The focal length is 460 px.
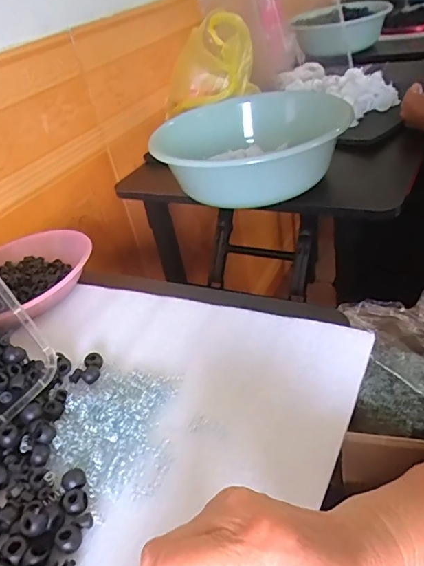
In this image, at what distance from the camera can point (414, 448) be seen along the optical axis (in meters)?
0.53

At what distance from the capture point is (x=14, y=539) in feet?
1.00

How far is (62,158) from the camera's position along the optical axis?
2.430ft

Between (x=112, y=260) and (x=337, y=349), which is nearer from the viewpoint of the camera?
(x=337, y=349)

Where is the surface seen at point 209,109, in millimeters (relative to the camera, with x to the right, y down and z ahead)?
(-3, -266, 719)

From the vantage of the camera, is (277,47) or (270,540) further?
(277,47)

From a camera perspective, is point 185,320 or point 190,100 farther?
point 190,100

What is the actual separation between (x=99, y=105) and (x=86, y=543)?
68.1 cm

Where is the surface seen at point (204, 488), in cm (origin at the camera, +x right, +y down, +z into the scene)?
(-0.5, 14.8, 33.2)

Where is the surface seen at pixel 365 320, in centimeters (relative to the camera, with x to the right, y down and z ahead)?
(20.9, 5.1, 63.3)

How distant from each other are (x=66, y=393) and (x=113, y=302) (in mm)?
133

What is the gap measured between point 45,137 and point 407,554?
69.2 centimetres

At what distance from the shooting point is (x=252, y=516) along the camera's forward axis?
20.5cm

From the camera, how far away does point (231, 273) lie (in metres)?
1.78

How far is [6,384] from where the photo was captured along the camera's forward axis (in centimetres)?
40.0

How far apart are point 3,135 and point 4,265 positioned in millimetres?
180

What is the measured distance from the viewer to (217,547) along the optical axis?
7.84 inches

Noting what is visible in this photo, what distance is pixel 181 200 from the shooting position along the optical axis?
0.77 m

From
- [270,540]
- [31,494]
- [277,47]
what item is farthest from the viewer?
[277,47]

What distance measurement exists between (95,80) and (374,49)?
879 mm

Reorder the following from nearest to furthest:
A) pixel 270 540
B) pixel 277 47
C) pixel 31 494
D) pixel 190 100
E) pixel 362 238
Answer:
pixel 270 540 < pixel 31 494 < pixel 362 238 < pixel 190 100 < pixel 277 47

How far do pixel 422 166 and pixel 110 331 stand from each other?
0.65 metres

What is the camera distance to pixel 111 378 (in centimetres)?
42.6
